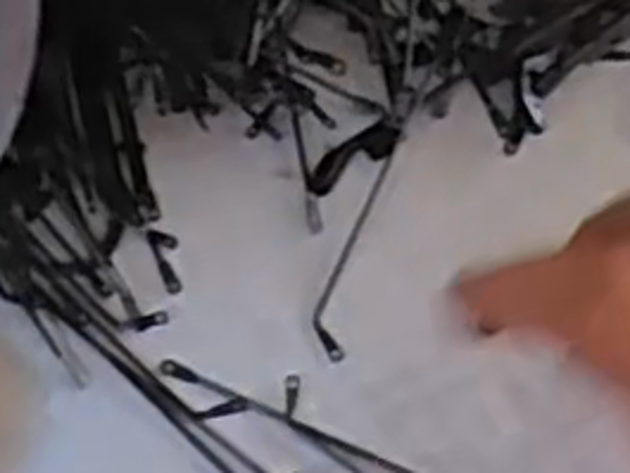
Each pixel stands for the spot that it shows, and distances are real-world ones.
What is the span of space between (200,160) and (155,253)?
27 millimetres

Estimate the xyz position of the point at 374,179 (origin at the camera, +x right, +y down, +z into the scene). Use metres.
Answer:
(0.014, -0.013, 0.338)

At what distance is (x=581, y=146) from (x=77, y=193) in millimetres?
117

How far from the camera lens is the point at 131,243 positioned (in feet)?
1.088

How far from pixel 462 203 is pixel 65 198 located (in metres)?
0.090

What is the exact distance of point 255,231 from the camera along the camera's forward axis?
0.334m

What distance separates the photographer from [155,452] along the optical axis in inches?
12.15

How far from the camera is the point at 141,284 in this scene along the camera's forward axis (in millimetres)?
328

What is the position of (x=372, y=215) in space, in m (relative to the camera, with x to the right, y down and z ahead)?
(0.013, -0.005, 0.334)

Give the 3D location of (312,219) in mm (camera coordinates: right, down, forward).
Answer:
(-1, -4, 335)

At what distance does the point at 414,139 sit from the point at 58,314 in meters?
0.092

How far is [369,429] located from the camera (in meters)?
0.310

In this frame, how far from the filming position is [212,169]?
0.343 meters

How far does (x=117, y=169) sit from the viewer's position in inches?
13.39

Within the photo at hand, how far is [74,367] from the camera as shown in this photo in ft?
1.043

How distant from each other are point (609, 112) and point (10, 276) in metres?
0.144

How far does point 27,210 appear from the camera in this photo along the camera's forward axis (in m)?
0.333
